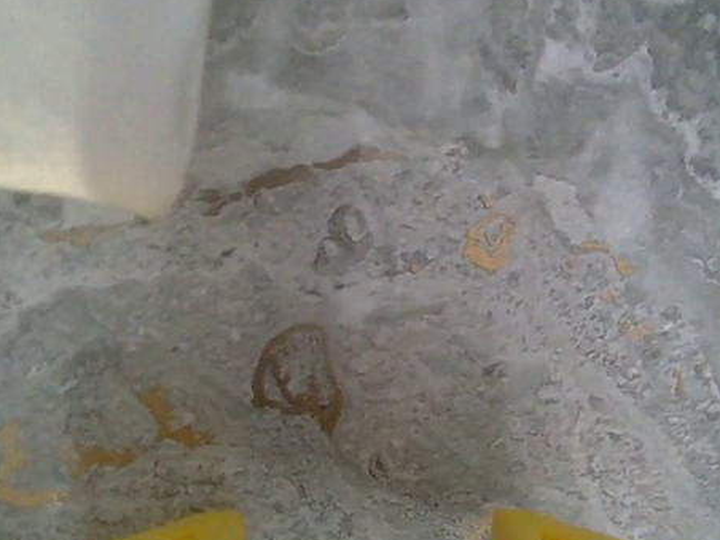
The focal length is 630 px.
### Need to know the nearer one: the spot at pixel (x=142, y=225) or the folded white t-shirt at pixel (x=18, y=54).
the folded white t-shirt at pixel (x=18, y=54)

### How far does the spot at pixel (x=196, y=207) lie from the point of view of this shot? No need to be exact. Spell it out.
eight centimetres

### The spot at pixel (x=553, y=504) is how far from the camera? No need to be exact. Spell it out.
ten centimetres

### I'm checking: the spot at pixel (x=617, y=491) further than 4 centimetres from the camera? Return a boolean.
true

### Based on this photo, what's the distance between the folded white t-shirt at pixel (x=18, y=54) and the spot at pixel (x=553, y=504)? No need to be exact. Spell it out.
ten centimetres

### Report the depth value at the spot at pixel (x=545, y=504). No need to be exact. Spell it out.
ten centimetres

